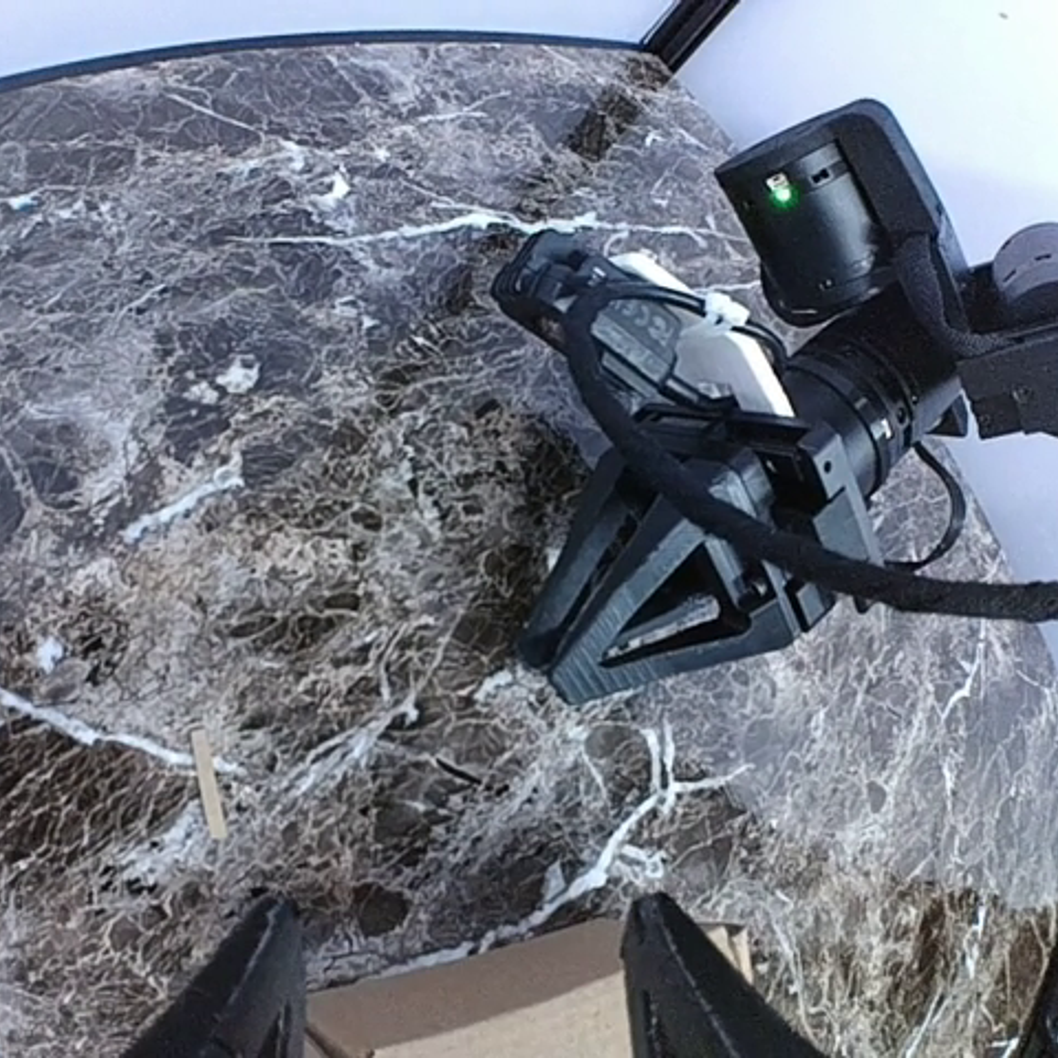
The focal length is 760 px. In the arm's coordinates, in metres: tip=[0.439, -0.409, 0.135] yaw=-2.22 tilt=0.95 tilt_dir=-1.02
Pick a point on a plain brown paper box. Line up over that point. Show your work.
Plain brown paper box: pixel (545, 997)
Going straight down, the gripper lands at: (276, 896)
Offset right in the image ≈ 0.048 m
Offset up in the image ≈ -0.022 m
Image right, in the arm's axes = (cos(yaw), sin(yaw)) = (cos(-2.22), sin(-2.22)) = (-0.605, -0.797)
Image up, in the arm's axes = (-sin(yaw), cos(yaw)) = (0.797, -0.605)
Move = offset right · image right + offset up · image up = 0.048 · (-0.605, -0.797) + (-0.022) · (0.797, -0.605) = (-0.047, -0.025) m
New position = tip + move = (0.439, -0.409) + (-0.047, -0.025) = (0.392, -0.434) m
Length of the move = √((-0.047)² + (-0.025)²) = 0.053 m
Lined up before the move (within 0.02 m)? 0.053 ≥ 0.02, so no
